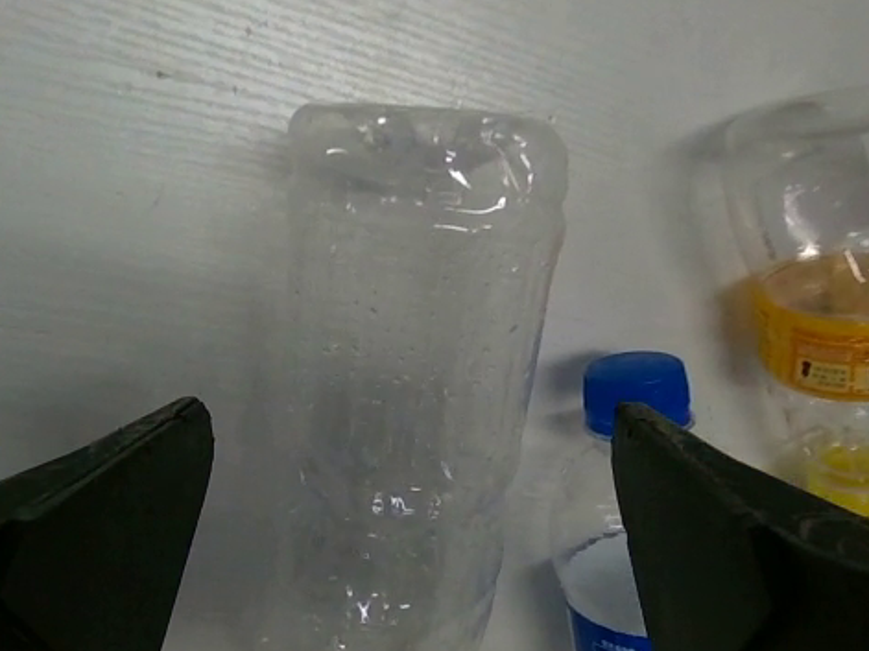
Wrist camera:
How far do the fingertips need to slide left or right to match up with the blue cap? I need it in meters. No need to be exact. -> 0.07 m to the right, roughly.
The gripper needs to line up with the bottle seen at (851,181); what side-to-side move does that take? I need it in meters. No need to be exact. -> Maybe 0.14 m to the right.
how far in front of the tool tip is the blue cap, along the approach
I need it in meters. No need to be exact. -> Looks like 0.04 m.
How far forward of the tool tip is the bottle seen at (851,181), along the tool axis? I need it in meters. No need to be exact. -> That'd be 0.10 m.
